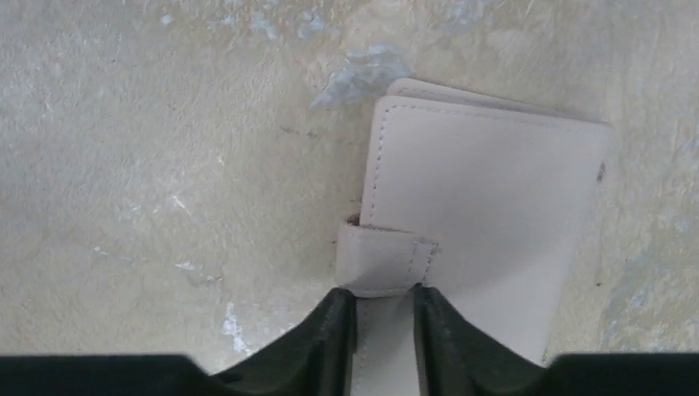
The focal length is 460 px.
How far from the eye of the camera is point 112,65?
144 mm

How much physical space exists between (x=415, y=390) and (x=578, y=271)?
0.08 m

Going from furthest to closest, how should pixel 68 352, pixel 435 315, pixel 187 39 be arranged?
pixel 68 352 > pixel 187 39 > pixel 435 315

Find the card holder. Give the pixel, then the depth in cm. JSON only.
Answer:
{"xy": [479, 195], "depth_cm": 15.4}

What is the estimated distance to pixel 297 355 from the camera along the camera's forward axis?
90 millimetres

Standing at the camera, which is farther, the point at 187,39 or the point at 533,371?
the point at 187,39

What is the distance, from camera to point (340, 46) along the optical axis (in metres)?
0.15

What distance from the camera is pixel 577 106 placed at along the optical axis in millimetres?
153

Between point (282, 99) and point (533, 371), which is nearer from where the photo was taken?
point (533, 371)

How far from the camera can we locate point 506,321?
0.552 ft

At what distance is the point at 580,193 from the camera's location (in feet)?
0.52

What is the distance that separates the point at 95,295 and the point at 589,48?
0.19 m

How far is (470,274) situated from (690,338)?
0.354ft

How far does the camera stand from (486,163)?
151 millimetres

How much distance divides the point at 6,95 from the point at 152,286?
2.84 inches

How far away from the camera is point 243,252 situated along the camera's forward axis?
16.0 cm

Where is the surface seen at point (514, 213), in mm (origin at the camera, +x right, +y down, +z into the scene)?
(59, 6, 157)

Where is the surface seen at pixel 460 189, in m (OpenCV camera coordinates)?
(0.038, -0.003, 0.152)
